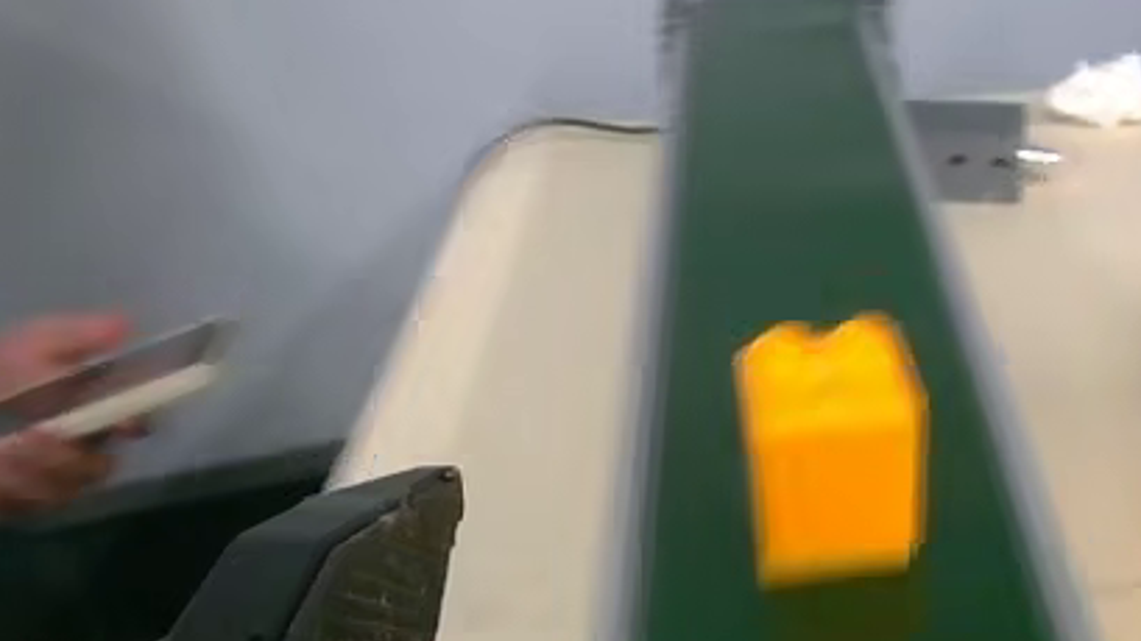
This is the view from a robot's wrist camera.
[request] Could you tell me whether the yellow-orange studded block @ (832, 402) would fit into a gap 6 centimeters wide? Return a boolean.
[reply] true
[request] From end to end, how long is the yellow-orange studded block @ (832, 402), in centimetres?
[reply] 4.5 centimeters
